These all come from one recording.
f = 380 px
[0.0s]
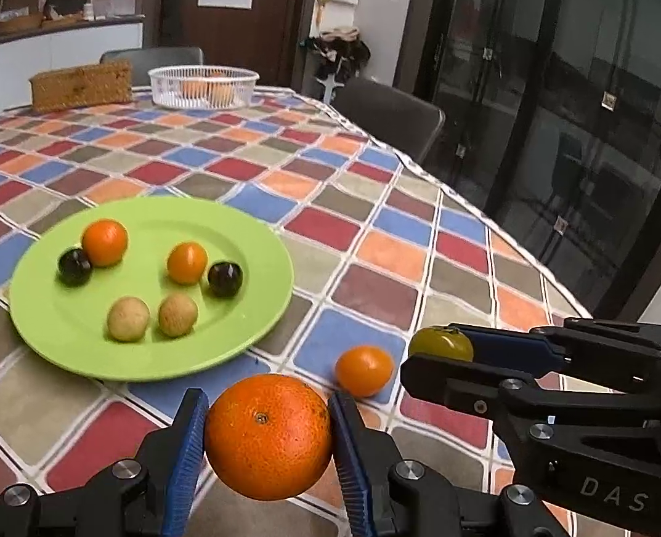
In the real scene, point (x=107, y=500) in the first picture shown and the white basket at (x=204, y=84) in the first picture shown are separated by 78 cm, point to point.
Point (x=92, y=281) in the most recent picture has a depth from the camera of 25 cm.
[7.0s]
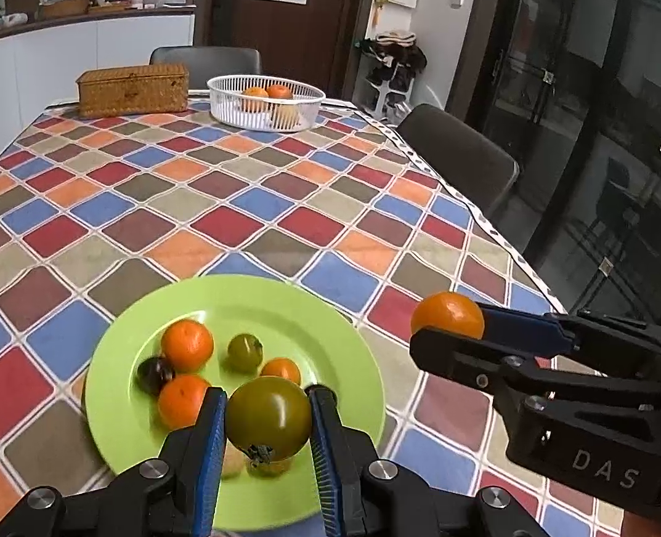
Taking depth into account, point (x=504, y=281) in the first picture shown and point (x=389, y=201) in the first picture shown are 18 cm apart.
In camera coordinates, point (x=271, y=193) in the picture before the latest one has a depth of 43 cm.
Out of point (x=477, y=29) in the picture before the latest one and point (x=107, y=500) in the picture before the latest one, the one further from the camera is point (x=477, y=29) in the picture before the latest one.
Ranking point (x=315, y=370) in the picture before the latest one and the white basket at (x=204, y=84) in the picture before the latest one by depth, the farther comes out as the white basket at (x=204, y=84) in the picture before the latest one.
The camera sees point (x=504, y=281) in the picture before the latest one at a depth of 40 cm.
